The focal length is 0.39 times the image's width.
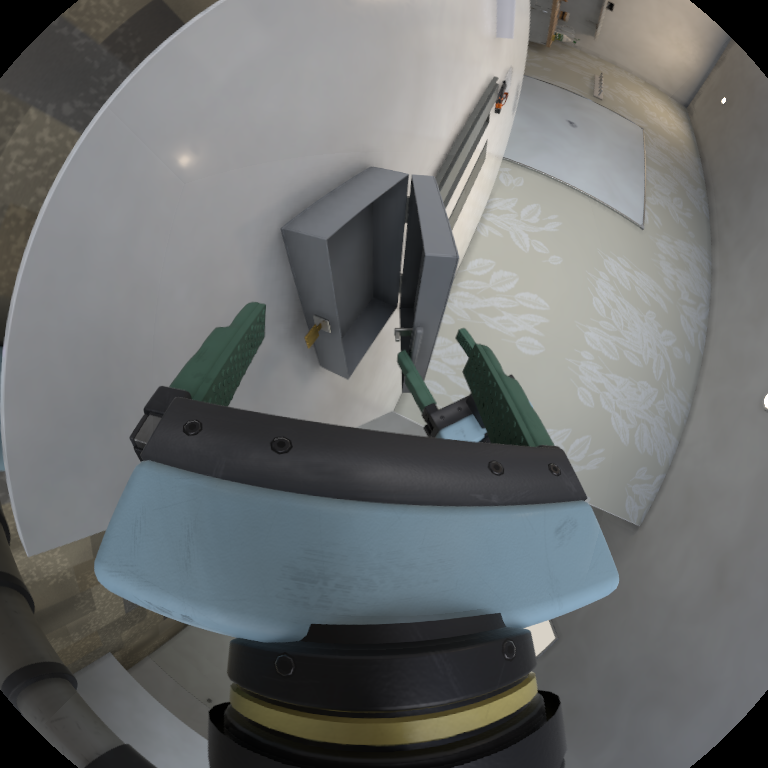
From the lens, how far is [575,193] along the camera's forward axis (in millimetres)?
1284

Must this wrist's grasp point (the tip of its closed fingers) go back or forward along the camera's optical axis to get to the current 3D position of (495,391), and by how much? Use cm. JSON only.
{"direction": "back", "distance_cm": 2.4}

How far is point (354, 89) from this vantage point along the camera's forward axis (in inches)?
7.52

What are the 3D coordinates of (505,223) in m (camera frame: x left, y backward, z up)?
(-0.676, -1.384, 0.893)

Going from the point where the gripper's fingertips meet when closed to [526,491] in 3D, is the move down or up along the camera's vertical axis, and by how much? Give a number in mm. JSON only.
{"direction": "down", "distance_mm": 50}

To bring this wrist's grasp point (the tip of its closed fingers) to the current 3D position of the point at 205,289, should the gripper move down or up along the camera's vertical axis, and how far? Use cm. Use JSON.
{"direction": "up", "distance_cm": 4.9}

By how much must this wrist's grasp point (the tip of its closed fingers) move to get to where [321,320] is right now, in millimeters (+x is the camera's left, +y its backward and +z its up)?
(65, -176, 49)

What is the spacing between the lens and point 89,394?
12.3 centimetres

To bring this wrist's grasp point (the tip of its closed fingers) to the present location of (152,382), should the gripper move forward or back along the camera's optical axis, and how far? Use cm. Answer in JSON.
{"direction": "forward", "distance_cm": 2.5}

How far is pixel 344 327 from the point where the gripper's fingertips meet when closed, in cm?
32.8

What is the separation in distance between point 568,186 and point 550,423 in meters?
1.45

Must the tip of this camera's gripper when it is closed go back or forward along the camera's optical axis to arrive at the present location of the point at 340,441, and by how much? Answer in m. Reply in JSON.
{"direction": "back", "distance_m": 0.088}

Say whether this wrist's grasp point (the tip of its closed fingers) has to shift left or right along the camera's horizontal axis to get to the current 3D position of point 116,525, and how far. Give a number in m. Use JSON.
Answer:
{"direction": "left", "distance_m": 0.040}

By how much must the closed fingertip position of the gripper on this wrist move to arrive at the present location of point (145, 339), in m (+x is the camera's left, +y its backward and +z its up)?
(0.158, -0.006, 0.007)

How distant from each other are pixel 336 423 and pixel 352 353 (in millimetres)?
260

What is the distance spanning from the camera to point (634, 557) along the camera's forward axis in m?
1.06

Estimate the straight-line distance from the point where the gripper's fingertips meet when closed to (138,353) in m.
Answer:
0.16

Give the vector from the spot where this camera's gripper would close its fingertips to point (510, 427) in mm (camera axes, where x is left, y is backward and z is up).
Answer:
(-58, 39, -41)

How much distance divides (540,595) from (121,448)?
0.26m

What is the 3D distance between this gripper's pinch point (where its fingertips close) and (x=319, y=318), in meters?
0.20
